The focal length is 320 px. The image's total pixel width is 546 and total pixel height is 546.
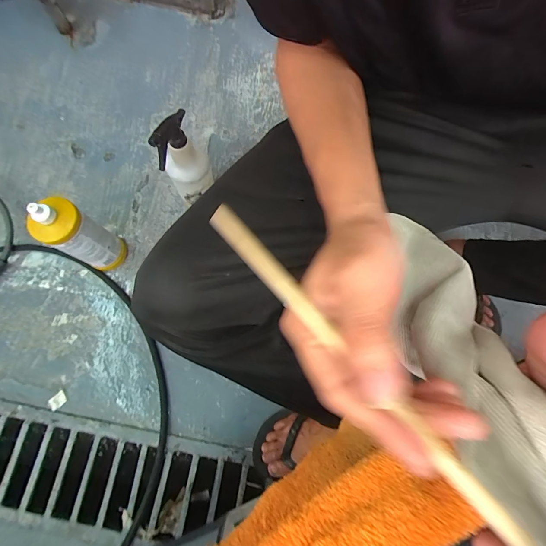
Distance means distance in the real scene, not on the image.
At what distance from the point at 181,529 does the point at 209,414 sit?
0.199 meters

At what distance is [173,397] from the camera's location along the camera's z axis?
2.194ft

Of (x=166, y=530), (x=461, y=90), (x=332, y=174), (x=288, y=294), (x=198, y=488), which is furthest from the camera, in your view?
(x=198, y=488)

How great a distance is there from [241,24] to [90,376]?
0.946m

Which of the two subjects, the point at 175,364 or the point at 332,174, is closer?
the point at 332,174

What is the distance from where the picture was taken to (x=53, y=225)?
1.767ft

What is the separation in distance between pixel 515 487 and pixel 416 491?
0.088m

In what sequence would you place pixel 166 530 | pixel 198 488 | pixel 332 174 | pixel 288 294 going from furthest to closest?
pixel 198 488
pixel 166 530
pixel 332 174
pixel 288 294

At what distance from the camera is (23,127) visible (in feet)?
2.409

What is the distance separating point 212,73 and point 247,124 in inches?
6.82

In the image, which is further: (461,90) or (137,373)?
(137,373)

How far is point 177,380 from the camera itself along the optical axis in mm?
677

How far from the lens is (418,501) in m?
0.219

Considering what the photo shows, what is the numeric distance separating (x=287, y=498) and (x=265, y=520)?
2.7 centimetres

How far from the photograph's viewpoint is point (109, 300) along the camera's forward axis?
712 millimetres

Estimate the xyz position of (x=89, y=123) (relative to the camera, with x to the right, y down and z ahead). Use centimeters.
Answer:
(-44.8, -36.5, 79.2)

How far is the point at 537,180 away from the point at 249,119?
64.7cm

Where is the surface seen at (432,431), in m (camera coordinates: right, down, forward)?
(0.074, 0.074, 0.151)

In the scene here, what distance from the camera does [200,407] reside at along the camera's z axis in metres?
0.668

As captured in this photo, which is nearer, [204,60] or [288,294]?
[288,294]

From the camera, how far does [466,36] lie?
25.1 cm

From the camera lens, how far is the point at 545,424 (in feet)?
0.497

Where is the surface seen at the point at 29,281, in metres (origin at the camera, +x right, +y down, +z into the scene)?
(-0.543, 0.019, 0.723)
